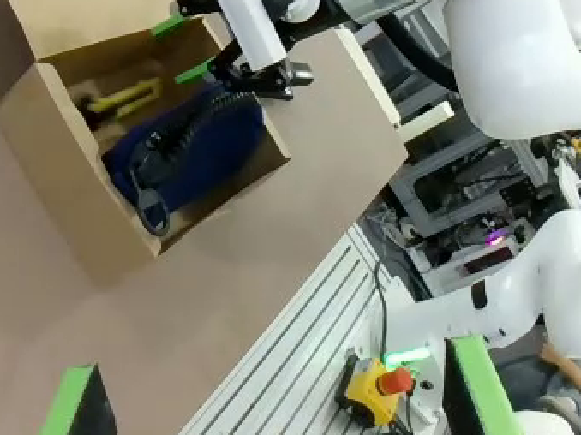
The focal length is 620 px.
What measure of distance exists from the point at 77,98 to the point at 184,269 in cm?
19.7

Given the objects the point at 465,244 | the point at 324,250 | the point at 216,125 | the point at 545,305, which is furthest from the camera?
the point at 465,244

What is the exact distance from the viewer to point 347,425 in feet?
2.971

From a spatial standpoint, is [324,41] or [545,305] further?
[324,41]

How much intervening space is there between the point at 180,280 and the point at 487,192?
2.338 meters

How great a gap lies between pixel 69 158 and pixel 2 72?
13.2 cm

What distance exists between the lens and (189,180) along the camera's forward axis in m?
0.563

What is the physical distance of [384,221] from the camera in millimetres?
2931

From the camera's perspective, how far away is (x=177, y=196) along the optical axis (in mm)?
561

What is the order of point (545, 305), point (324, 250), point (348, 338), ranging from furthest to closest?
point (348, 338) → point (545, 305) → point (324, 250)

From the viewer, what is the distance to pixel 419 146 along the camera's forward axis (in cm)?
272.9

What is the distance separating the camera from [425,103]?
257.9 cm

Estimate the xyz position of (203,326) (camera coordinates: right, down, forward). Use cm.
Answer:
(-8.4, 10.5, 59.0)

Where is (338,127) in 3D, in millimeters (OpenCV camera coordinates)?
(74, -137, 943)

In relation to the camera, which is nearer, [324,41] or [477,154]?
[324,41]

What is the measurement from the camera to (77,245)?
50.4 centimetres

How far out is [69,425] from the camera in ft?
0.370

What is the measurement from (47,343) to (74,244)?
0.299ft

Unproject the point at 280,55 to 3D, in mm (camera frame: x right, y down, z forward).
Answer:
(-7, -113, 426)

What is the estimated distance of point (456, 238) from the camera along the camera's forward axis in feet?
9.742

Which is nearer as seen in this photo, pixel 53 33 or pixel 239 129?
pixel 53 33

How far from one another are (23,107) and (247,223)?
0.300 metres

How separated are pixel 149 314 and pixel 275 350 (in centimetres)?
32.8
